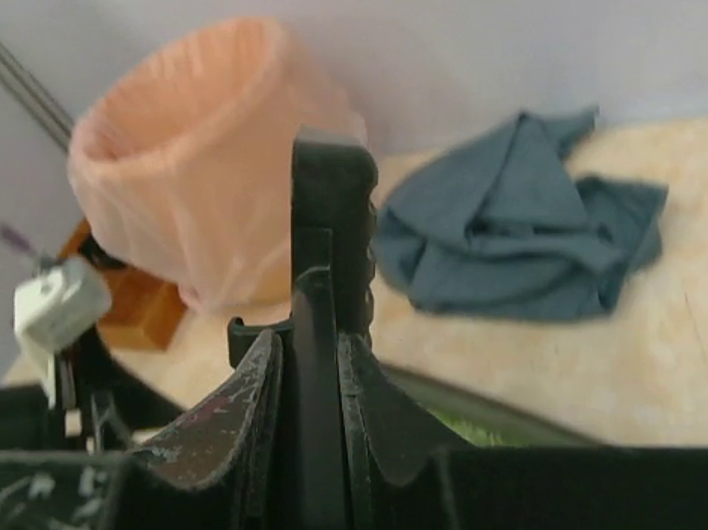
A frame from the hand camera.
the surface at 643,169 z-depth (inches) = 24.2
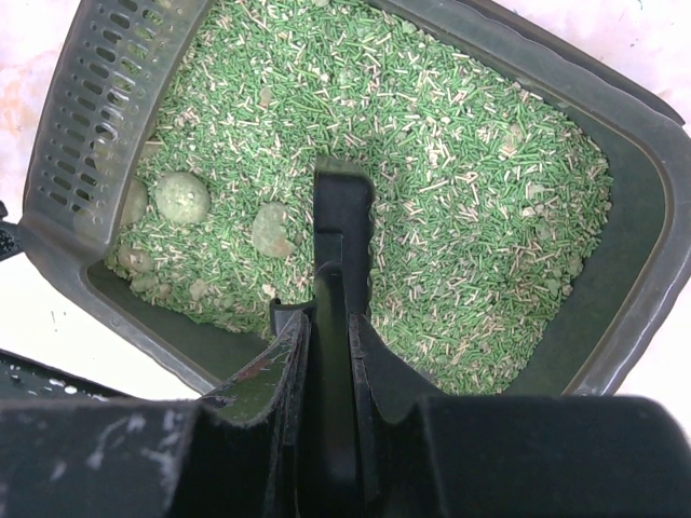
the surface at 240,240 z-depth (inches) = 11.3
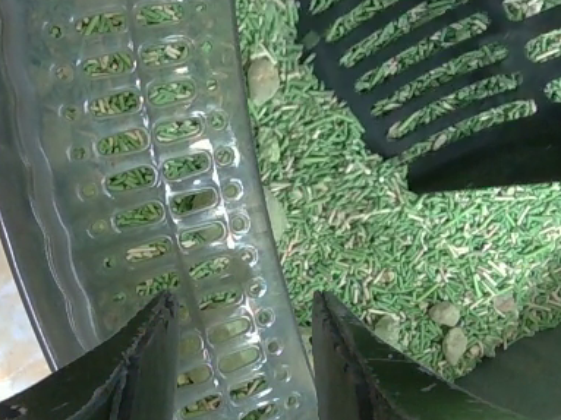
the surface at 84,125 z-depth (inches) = 5.6
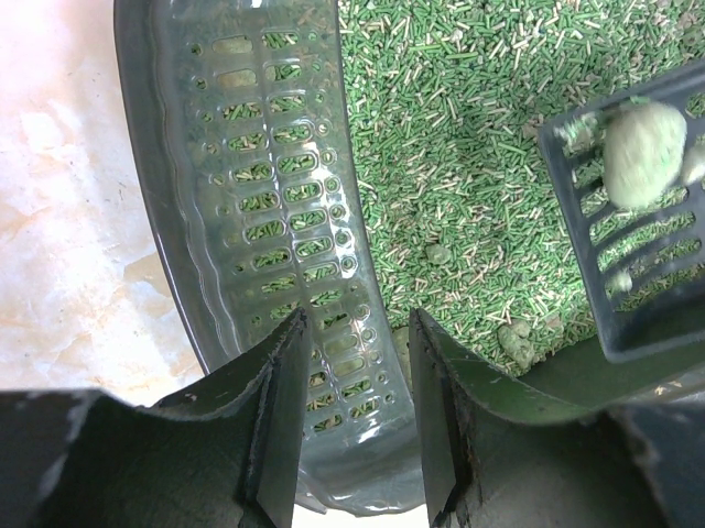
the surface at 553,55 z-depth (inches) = 7.5
